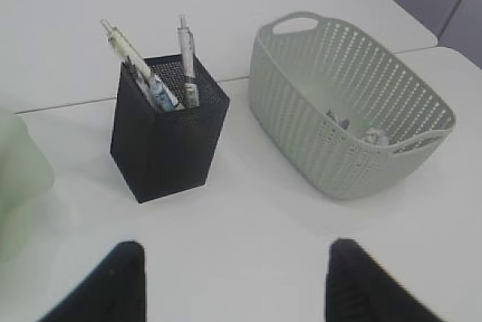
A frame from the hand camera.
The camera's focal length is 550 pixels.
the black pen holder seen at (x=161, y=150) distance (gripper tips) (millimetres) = 346
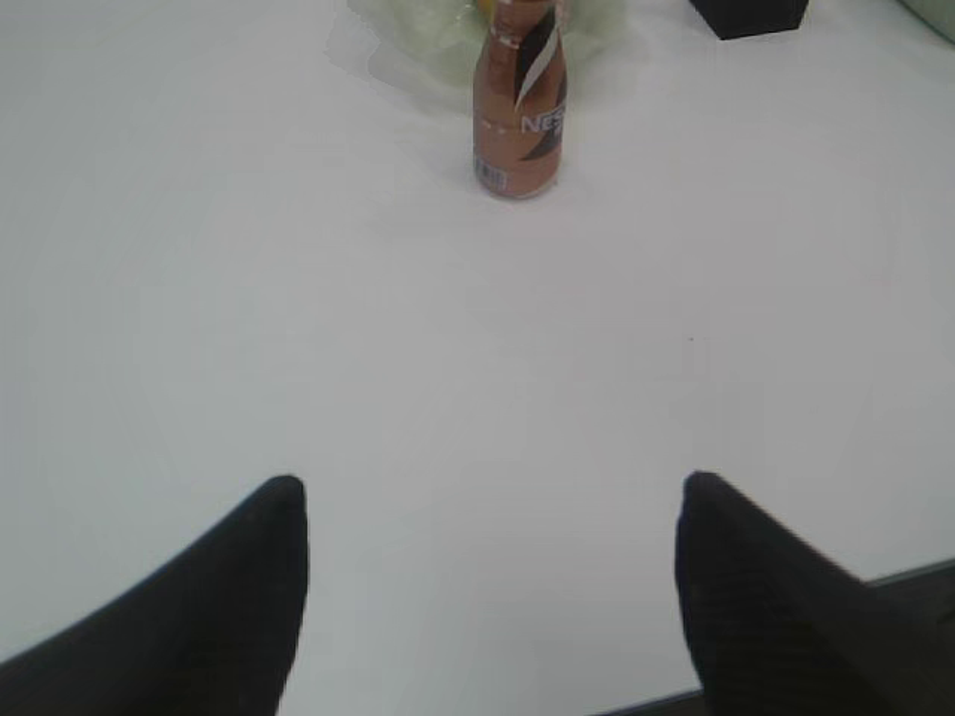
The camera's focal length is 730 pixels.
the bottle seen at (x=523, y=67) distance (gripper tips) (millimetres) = 348
